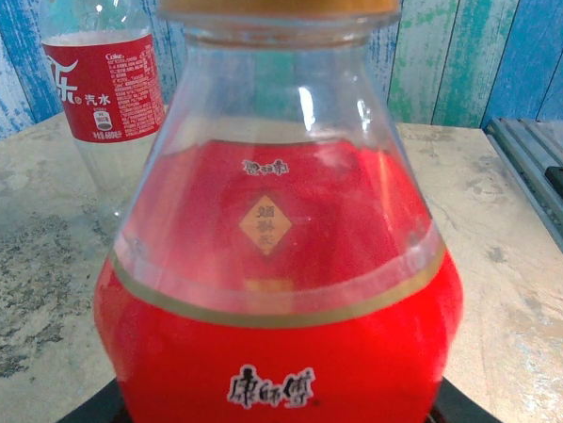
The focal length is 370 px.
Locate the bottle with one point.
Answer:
(275, 346)

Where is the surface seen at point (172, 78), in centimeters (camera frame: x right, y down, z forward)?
(-21.5, -26.2, 72.2)

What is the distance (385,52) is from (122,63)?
0.49 m

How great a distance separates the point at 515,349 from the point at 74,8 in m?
0.35

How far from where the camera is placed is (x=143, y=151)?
10.89 inches

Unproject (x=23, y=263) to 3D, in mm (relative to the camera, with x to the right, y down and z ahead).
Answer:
(-220, 44, 306)

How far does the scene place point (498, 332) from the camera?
252 millimetres

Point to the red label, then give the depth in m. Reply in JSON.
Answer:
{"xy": [101, 82], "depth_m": 0.235}

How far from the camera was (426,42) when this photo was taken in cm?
58.6

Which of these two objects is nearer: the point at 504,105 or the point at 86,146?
the point at 86,146

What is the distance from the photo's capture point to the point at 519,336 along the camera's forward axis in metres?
0.25

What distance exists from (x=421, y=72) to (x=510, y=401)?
1.757 feet

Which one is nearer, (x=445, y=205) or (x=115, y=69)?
(x=115, y=69)

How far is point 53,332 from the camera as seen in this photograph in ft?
0.81

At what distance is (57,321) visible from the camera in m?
0.26

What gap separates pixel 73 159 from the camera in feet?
1.57

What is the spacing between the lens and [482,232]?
34.9 centimetres

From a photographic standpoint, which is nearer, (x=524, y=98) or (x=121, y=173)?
(x=121, y=173)

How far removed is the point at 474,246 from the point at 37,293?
368 mm
